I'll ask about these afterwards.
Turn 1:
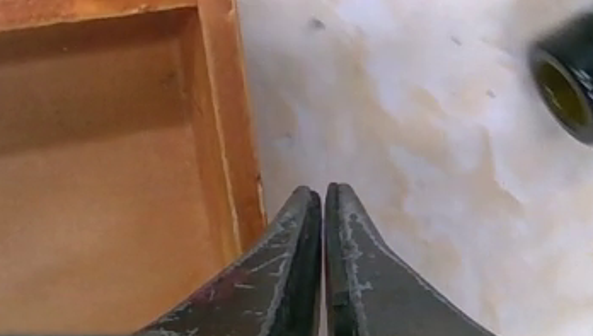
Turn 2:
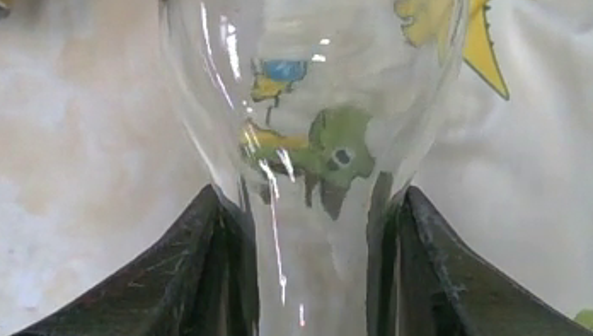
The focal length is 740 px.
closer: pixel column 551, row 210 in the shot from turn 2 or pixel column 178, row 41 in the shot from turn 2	pixel column 178, row 41 in the shot from turn 2
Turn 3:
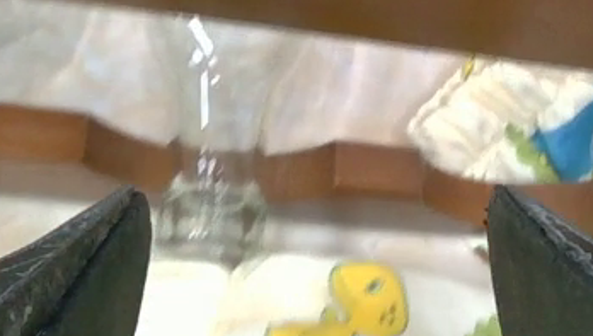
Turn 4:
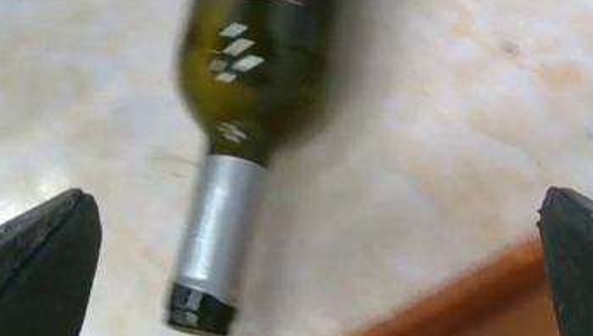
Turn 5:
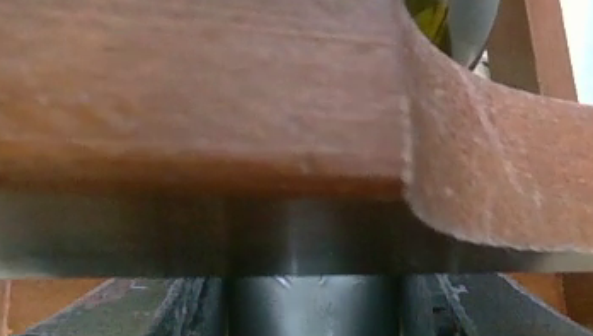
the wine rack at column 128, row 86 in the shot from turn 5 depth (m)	0.038
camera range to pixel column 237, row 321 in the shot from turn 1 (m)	0.086
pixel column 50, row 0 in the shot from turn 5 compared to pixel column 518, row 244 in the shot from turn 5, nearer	pixel column 50, row 0 in the shot from turn 5
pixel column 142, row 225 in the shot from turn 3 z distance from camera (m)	0.146
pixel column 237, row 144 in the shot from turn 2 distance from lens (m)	0.140
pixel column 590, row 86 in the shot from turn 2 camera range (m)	0.155
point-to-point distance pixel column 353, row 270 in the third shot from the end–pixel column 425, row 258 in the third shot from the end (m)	0.053
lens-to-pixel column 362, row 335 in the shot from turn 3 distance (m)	0.194
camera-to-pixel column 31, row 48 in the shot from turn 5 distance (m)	0.037
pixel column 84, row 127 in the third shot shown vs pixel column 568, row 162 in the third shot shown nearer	pixel column 84, row 127 in the third shot shown
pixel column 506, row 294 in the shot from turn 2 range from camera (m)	0.094
